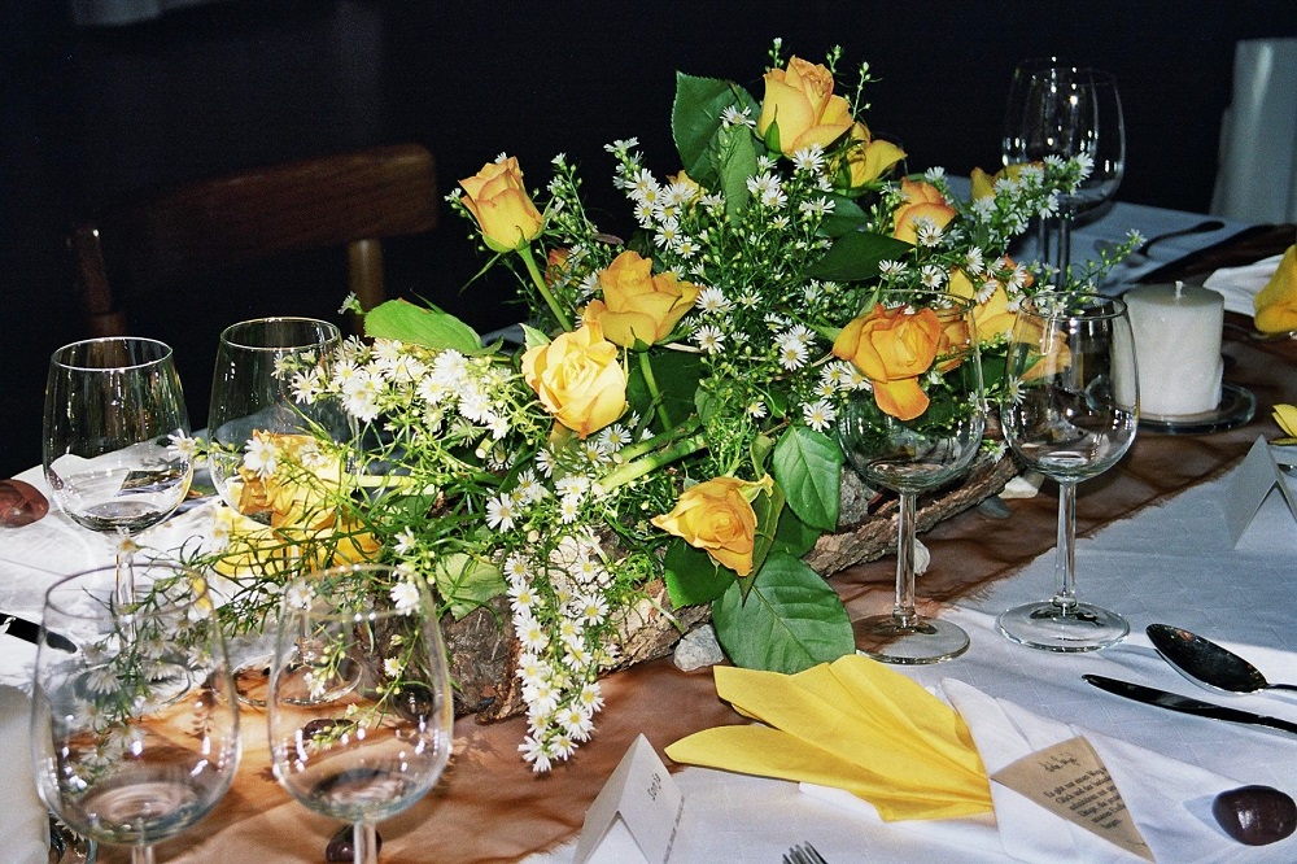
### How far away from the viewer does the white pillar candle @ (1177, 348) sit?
Maybe 1.414 m.

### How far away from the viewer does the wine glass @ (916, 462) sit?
Maybe 1.087 m.

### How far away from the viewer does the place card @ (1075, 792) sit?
Maybe 0.969 m.

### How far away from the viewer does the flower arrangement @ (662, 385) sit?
Maybe 1.101 m.

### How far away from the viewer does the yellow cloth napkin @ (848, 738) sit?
Maybe 1.010 m.

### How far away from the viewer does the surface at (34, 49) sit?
Maybe 1.613 m.

